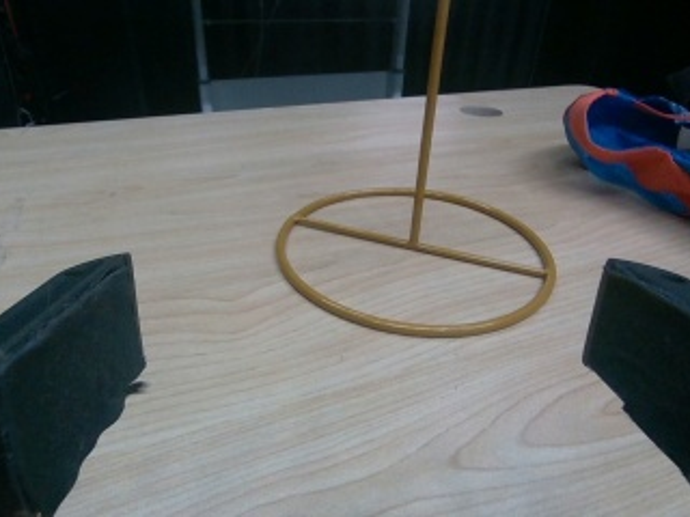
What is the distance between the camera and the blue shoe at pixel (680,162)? 32.0 centimetres
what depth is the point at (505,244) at 29.5 centimetres
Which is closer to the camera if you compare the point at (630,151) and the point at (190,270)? The point at (190,270)
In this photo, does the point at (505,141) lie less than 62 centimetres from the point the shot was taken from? Yep
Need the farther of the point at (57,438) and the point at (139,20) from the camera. The point at (139,20)
